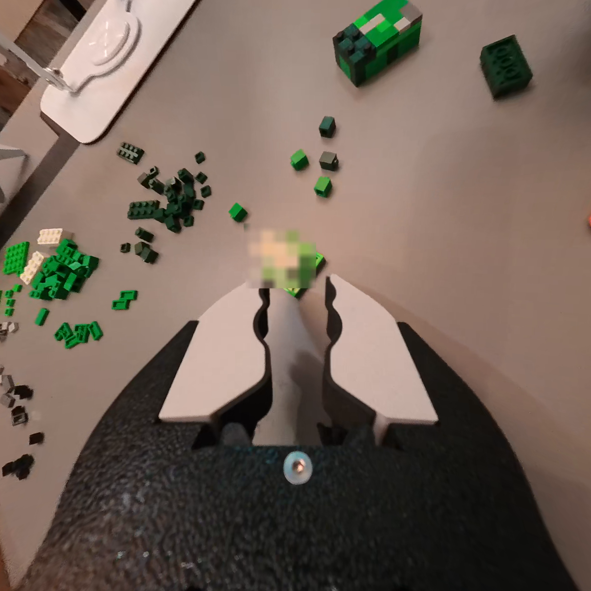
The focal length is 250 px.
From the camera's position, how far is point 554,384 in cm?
11.5

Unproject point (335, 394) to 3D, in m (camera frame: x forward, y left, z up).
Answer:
(0.071, -0.012, -0.028)

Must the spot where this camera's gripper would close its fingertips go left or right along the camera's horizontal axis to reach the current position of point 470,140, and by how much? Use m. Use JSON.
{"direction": "right", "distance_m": 0.104}

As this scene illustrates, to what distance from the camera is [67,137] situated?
0.30 meters

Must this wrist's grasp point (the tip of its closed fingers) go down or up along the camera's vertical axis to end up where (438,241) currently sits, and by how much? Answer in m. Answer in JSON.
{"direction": "up", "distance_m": 0.022}

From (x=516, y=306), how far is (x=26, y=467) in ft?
1.21

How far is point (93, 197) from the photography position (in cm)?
25.6

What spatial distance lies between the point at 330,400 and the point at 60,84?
0.45 meters

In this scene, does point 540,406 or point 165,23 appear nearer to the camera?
point 540,406

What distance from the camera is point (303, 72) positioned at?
0.657 feet

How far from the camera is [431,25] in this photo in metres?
0.17

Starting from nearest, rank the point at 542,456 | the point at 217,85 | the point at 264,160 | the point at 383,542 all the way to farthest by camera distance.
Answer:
the point at 383,542 < the point at 542,456 < the point at 264,160 < the point at 217,85

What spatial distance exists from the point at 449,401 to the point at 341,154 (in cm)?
16.7

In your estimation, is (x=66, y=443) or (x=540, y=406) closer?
(x=540, y=406)

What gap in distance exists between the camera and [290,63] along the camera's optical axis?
20.7cm

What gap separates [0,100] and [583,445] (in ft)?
8.73

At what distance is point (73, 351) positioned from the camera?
220 millimetres

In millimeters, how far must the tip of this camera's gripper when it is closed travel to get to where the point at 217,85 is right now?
218

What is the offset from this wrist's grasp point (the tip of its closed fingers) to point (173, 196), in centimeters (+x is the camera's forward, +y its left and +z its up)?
(6.2, 10.2, 7.3)

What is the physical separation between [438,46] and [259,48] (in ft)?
0.49

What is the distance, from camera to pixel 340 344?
0.08m

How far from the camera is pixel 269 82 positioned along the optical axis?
210 mm

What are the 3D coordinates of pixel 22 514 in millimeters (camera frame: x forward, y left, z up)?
(199, 220, -176)

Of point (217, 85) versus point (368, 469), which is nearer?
point (368, 469)

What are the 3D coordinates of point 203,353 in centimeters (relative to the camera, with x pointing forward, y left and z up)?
(8.0, 2.9, -1.9)

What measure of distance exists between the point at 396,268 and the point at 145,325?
0.19 m

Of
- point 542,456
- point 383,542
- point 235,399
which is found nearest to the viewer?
point 383,542
